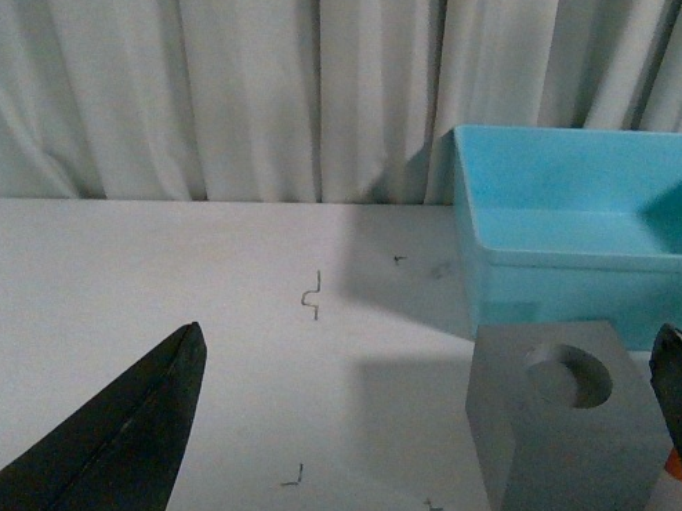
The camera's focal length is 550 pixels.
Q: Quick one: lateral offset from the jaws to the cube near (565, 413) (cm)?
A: 10.1 centimetres right.
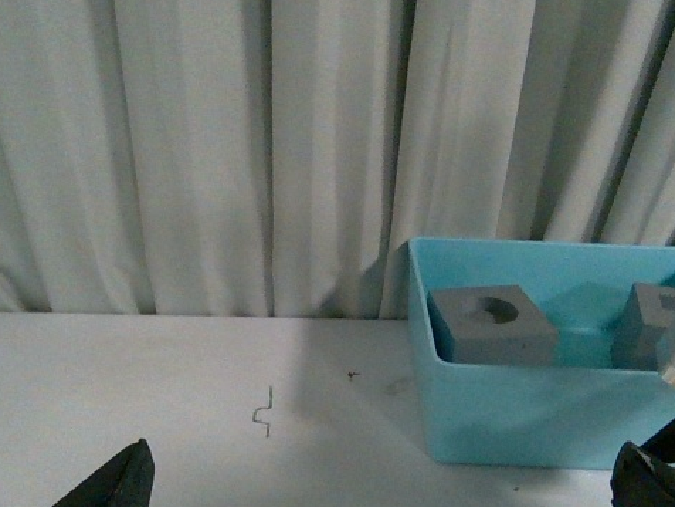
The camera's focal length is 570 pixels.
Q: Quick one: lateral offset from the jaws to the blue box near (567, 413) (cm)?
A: 17.6 centimetres right.
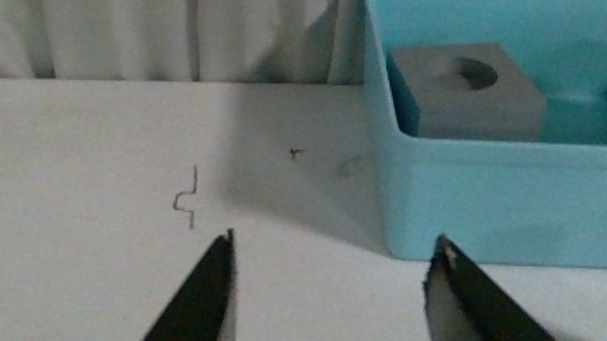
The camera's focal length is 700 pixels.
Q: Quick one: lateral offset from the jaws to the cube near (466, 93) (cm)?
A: 13.9 centimetres right.
